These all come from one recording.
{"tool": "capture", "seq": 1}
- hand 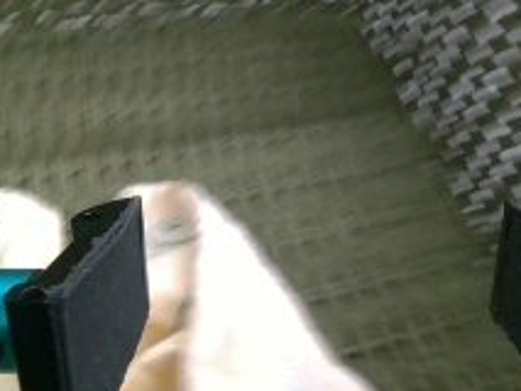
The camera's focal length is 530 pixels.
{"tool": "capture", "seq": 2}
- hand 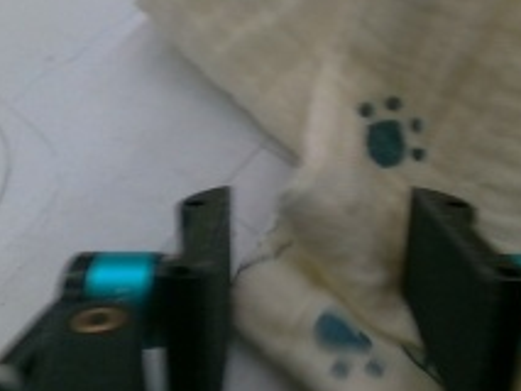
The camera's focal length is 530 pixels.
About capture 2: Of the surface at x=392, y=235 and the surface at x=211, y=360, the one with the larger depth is the surface at x=392, y=235.
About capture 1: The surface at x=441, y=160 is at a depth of 9.3 in.
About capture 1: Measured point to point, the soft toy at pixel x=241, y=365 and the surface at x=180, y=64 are 5.8 in apart.
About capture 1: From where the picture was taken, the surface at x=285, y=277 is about 7.9 in away.
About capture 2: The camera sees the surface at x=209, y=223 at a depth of 3.2 in.
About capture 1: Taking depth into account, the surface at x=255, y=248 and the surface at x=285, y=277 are 0.6 in apart.
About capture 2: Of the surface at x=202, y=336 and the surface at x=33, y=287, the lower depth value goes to the surface at x=202, y=336.
